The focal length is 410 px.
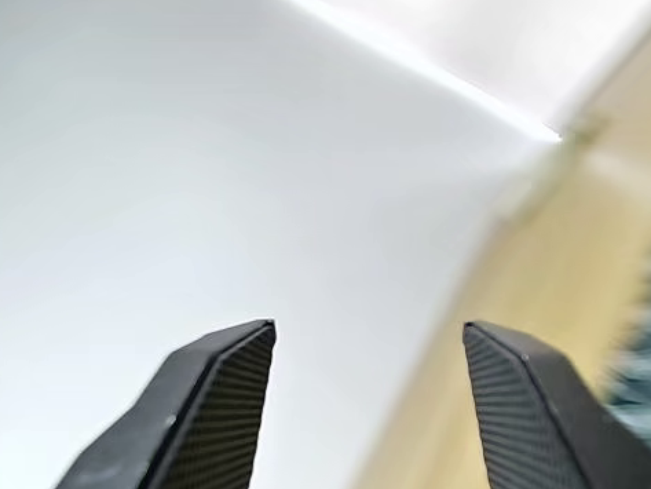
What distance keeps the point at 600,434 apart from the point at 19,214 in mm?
881

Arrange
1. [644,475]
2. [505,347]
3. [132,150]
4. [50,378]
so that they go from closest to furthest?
[644,475]
[505,347]
[50,378]
[132,150]

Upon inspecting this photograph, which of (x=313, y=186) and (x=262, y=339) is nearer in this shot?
(x=262, y=339)

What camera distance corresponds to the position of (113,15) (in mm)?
920

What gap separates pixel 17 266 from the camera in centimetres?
71.5

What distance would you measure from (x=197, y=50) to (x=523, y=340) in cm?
97.3

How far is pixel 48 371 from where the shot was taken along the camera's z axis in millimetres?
660

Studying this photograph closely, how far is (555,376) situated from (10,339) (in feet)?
2.649

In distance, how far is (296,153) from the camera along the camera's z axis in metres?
0.849

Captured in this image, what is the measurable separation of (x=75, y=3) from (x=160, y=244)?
0.552m

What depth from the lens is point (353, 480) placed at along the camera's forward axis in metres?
0.650

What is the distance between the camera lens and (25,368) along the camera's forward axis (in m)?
0.659

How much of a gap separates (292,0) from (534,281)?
84.3 cm

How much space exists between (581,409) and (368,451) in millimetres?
691

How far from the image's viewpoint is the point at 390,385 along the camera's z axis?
0.710m

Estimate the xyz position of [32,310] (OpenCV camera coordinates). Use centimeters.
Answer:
(-45.7, 10.6, 69.2)

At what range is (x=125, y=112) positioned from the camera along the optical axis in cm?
83.6

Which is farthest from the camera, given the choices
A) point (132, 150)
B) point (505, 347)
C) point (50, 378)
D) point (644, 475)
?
point (132, 150)

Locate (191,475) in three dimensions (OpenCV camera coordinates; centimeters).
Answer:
(-2.0, 3.4, 6.1)

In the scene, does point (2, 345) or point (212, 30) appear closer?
point (2, 345)

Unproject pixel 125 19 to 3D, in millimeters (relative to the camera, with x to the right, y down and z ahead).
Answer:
(-396, -446, 919)

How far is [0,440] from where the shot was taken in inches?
24.29

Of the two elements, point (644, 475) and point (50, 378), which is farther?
point (50, 378)
